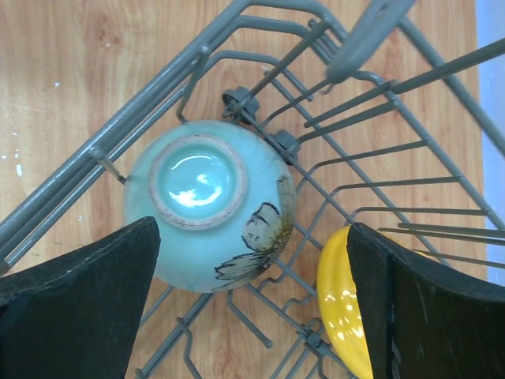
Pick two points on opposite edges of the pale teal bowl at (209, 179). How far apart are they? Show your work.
Real span ≈ 9.9 cm
Edge pixels: (170, 130), (252, 278)
Span in pixels = sqrt((252 - 170)^2 + (278 - 130)^2) = 169 px
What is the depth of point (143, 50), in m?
0.28
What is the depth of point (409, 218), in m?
0.38
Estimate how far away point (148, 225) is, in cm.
13.9
